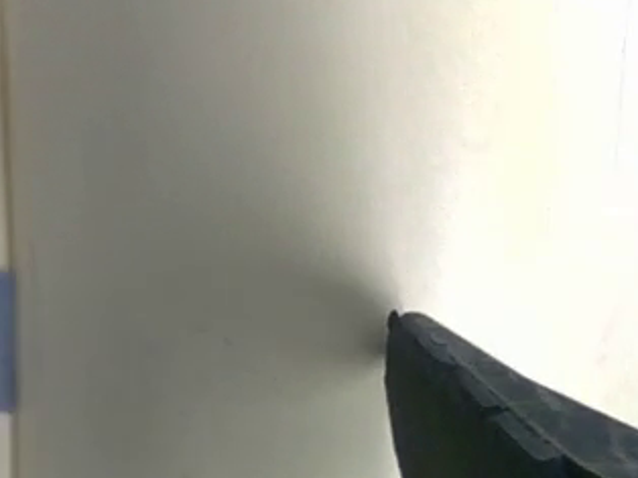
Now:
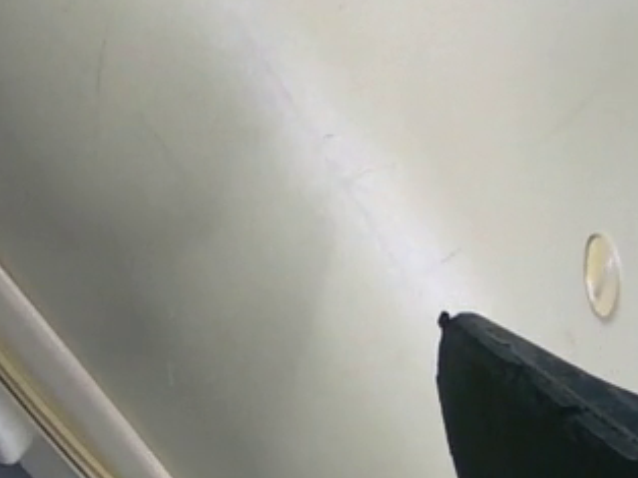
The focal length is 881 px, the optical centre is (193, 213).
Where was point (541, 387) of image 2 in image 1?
on the gripper
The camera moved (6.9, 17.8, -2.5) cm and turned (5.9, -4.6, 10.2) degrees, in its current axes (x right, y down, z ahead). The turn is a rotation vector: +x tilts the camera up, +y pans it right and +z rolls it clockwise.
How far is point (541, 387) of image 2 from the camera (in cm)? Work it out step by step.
In image 1: it moves with the camera, so can't triangulate
Depth ≈ 10.2 cm
